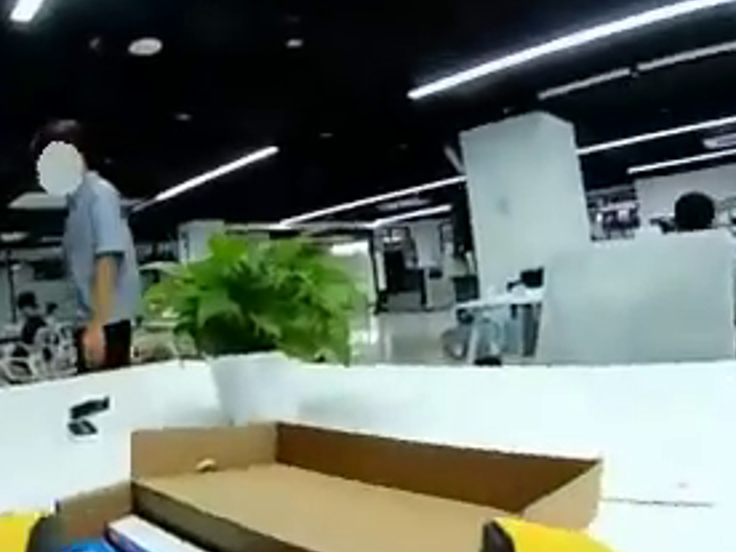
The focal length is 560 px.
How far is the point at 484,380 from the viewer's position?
3.648 feet

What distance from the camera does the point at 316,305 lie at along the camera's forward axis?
0.90 metres

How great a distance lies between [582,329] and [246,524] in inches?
40.82

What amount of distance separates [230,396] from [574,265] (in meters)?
0.81

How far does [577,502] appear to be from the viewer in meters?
0.27

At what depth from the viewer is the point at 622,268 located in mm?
1147

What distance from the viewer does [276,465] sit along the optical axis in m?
0.48

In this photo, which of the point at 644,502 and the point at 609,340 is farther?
the point at 609,340

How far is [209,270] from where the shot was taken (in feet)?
2.85

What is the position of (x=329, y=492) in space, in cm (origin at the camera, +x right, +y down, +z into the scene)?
(-2.4, 15.8, 39.2)

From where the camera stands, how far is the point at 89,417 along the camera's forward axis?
3.354 feet

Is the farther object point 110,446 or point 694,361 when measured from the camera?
point 694,361

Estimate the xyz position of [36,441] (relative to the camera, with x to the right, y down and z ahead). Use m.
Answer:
(-0.566, 0.297, 0.826)

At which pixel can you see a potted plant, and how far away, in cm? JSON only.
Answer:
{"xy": [254, 300], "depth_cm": 86.6}

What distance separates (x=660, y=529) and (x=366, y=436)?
0.26 metres

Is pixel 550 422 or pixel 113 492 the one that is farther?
pixel 550 422

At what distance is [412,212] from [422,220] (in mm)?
137

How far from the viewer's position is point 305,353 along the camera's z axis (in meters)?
0.86
